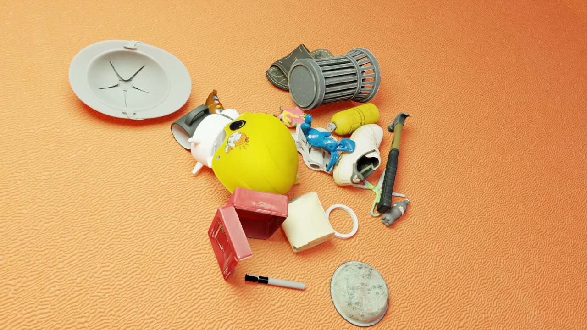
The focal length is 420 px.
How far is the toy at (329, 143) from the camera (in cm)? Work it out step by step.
Endpoints: (305, 116), (338, 156)
True span ≈ 13.8 cm
Span in pixels = √((338 - 305)² + (156 - 116)²) = 52 px
Distance from the camera = focal length · true span / span in pixels = 420 · 13.8 / 52 = 111.5 cm
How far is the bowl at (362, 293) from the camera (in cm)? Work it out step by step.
Endpoints: (359, 261), (359, 326)
True span ≈ 15.4 cm
Span in pixels = 326 - 261 = 65 px
Distance from the camera = focal length · true span / span in pixels = 420 · 15.4 / 65 = 99.5 cm
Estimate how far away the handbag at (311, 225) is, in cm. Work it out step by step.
Endpoints: (294, 199), (316, 245)
True span ≈ 12.5 cm
Span in pixels = √((316 - 294)² + (245 - 199)²) = 51 px
Distance from the camera = focal length · true span / span in pixels = 420 · 12.5 / 51 = 102.9 cm
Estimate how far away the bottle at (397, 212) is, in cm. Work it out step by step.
Endpoints: (383, 223), (408, 200)
True span ≈ 9.5 cm
Span in pixels = √((408 - 383)² + (223 - 200)²) = 34 px
Distance from the camera = focal length · true span / span in pixels = 420 · 9.5 / 34 = 117.4 cm
